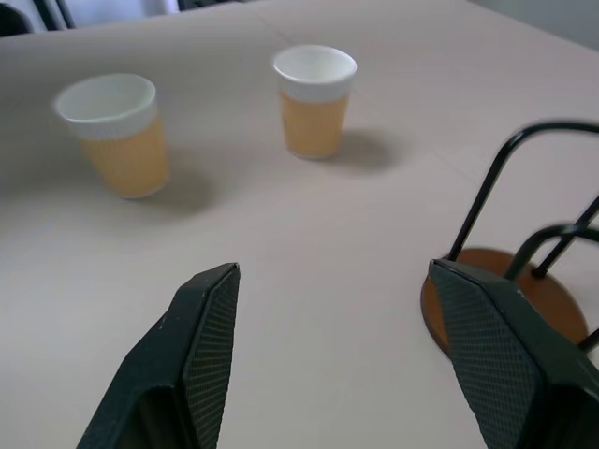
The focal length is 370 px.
camera depth of the point at (324,118): 33.4 centimetres
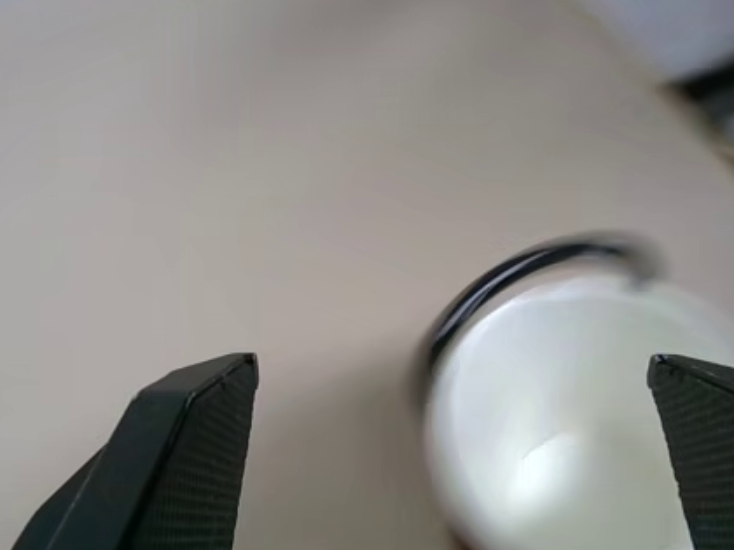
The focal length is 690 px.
camera depth of the point at (565,440): 20.4 centimetres
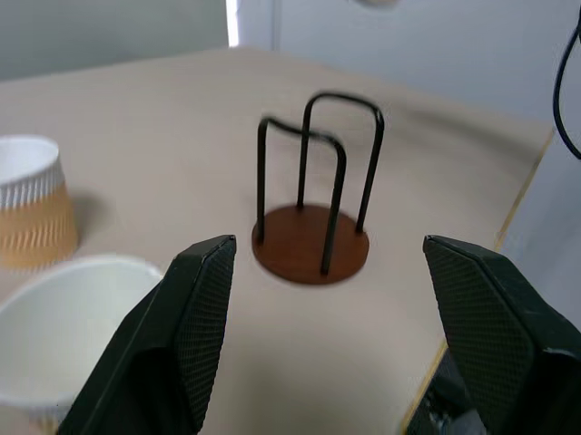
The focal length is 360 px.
camera depth of the point at (29,145): 25.7 centimetres
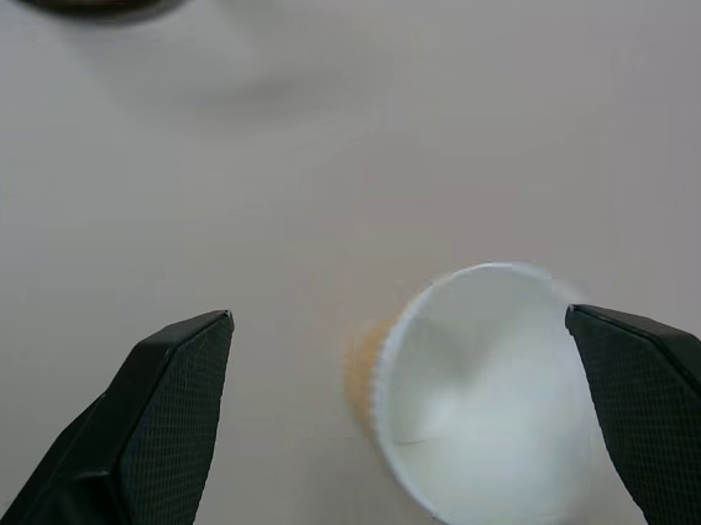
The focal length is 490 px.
camera depth of the point at (142,409): 6.4 centimetres
